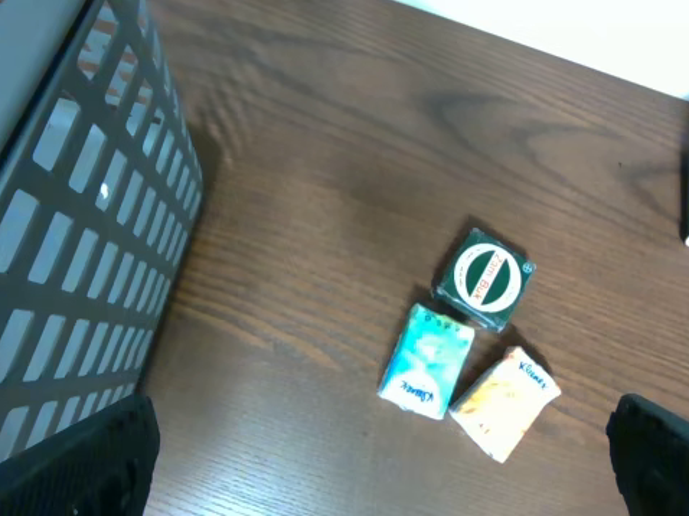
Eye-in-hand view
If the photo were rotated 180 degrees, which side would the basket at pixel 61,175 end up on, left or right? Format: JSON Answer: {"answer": "right"}
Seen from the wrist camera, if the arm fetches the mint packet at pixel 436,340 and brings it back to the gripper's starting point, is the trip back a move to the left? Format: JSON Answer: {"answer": "yes"}
